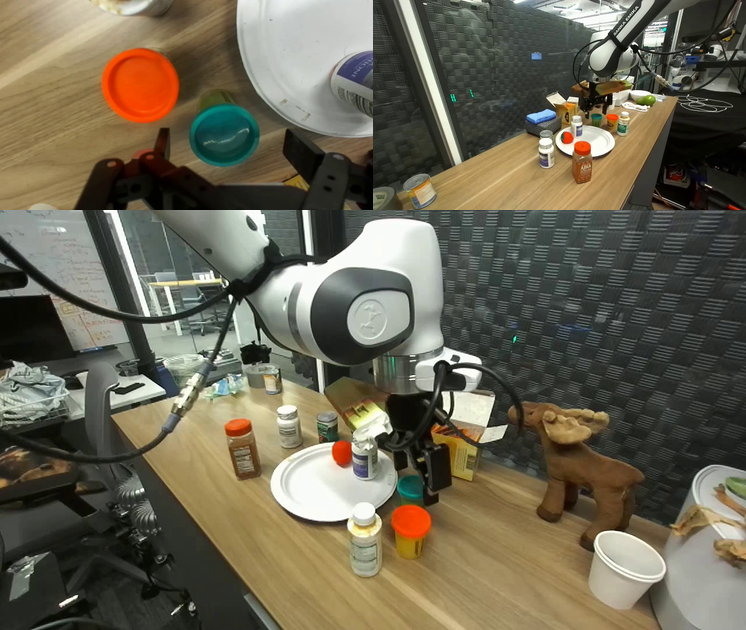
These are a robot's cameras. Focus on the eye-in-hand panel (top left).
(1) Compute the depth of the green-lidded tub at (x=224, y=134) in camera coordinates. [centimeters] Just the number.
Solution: 15.9
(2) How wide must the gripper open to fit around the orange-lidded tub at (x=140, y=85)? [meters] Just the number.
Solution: 0.051
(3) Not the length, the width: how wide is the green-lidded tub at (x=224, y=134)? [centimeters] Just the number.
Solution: 5.0
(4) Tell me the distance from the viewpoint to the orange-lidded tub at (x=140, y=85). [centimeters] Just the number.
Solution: 14.5
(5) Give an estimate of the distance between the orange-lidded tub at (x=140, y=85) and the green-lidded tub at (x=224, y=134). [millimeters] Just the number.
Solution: 71
